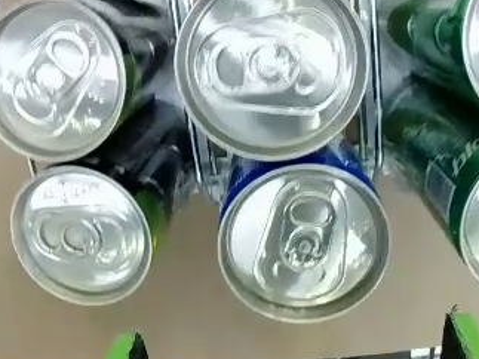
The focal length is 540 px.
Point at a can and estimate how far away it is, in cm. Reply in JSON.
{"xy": [273, 57], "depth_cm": 13.9}
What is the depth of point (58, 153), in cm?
16.6
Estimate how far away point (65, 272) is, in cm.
18.1
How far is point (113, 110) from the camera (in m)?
0.161
